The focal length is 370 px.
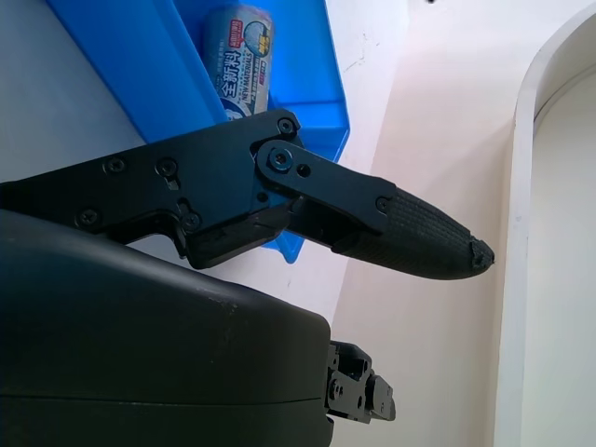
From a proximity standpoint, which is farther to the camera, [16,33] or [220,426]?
[16,33]

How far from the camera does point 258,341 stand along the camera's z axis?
7.2 cm

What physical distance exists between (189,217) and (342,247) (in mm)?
40

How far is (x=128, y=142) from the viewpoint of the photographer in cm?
19.9

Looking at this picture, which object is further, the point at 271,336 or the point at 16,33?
the point at 16,33

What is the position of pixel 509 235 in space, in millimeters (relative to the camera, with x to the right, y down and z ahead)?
(297, 15, 529)

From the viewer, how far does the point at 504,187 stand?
60.9 centimetres

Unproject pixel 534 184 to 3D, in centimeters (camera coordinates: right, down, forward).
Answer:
(42.8, -7.4, 68.1)

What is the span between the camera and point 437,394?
58.3 centimetres

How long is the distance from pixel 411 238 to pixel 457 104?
78.1 cm

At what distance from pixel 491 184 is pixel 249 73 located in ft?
1.972

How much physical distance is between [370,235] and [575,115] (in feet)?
2.688

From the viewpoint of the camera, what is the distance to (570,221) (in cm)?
64.0

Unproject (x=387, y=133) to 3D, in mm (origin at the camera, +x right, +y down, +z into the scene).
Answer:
(181, -200, 804)

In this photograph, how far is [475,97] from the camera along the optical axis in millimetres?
762

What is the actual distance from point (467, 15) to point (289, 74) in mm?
765

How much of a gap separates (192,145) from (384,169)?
0.725m

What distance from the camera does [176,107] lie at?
0.572 ft

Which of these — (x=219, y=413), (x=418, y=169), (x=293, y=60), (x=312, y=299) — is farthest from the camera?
(x=418, y=169)

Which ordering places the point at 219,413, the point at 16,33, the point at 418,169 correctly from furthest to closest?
the point at 418,169 → the point at 16,33 → the point at 219,413

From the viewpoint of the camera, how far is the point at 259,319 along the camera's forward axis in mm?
72

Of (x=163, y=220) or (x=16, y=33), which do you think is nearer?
(x=163, y=220)

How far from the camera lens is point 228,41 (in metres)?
0.221
